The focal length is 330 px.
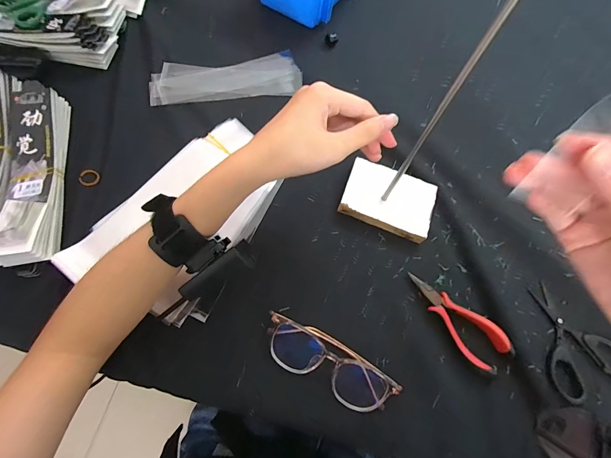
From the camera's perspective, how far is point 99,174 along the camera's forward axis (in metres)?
0.365

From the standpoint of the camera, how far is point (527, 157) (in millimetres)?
188

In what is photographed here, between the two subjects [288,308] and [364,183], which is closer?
[288,308]

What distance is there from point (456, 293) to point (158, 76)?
0.456 metres

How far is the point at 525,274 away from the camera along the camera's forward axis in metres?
0.387

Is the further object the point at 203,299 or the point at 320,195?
the point at 320,195

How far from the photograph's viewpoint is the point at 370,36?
48.2 centimetres

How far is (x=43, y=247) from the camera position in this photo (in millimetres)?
313

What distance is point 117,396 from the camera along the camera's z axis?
0.937 metres

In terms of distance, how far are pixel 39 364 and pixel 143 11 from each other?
1.565ft

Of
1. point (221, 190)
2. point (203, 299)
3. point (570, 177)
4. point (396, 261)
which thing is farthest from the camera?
point (396, 261)

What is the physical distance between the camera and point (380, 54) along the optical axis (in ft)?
1.552

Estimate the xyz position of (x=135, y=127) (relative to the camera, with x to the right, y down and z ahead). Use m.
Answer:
(-0.207, -0.124, 0.374)

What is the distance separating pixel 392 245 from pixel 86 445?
1.037 m

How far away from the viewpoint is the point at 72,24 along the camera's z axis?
1.261ft

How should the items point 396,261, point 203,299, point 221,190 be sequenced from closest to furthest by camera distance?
point 221,190 → point 203,299 → point 396,261

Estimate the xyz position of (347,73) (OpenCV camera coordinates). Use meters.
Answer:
(0.059, -0.222, 0.457)

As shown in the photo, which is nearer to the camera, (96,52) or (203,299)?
(203,299)

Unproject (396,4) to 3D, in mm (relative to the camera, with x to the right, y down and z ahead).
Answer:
(144, -360, 514)

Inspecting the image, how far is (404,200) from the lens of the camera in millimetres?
385

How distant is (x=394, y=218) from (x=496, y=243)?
0.124 metres

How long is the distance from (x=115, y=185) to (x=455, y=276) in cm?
39.5

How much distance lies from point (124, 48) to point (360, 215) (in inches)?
15.74
